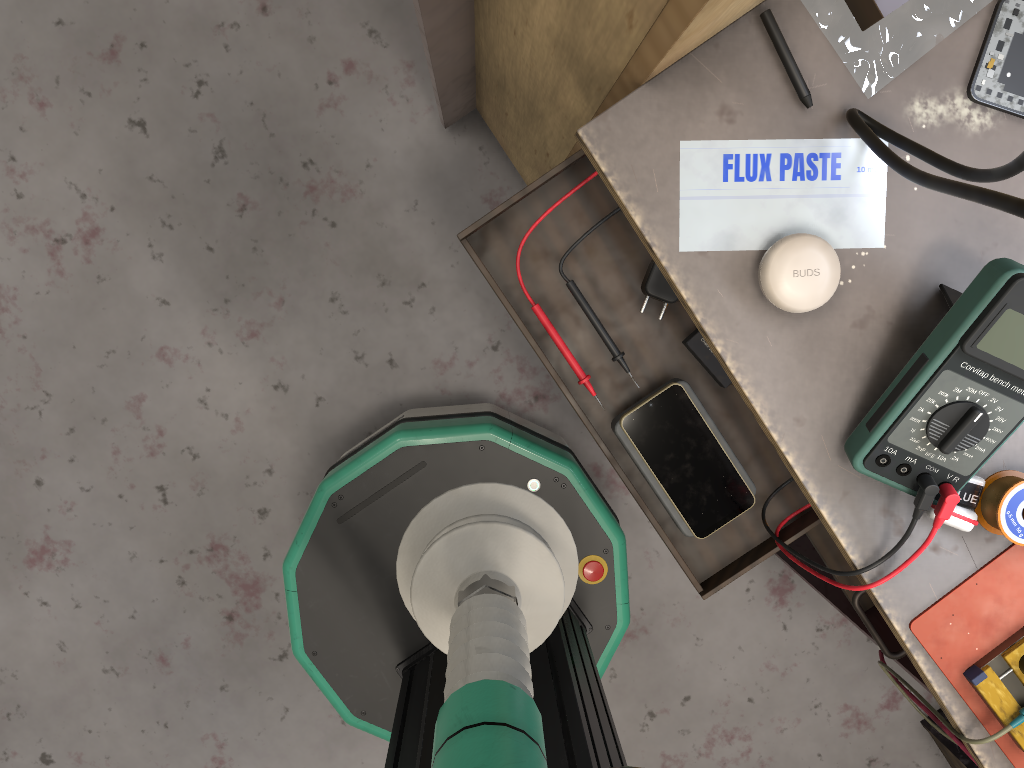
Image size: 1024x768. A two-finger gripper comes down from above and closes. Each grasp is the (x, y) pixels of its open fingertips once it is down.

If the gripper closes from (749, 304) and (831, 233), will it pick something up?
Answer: No

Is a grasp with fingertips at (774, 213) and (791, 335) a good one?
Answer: Yes

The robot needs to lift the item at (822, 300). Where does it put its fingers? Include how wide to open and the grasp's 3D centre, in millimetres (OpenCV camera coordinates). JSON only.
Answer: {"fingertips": [[764, 220], [819, 326]], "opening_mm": 87, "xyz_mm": [201, -79, 537]}

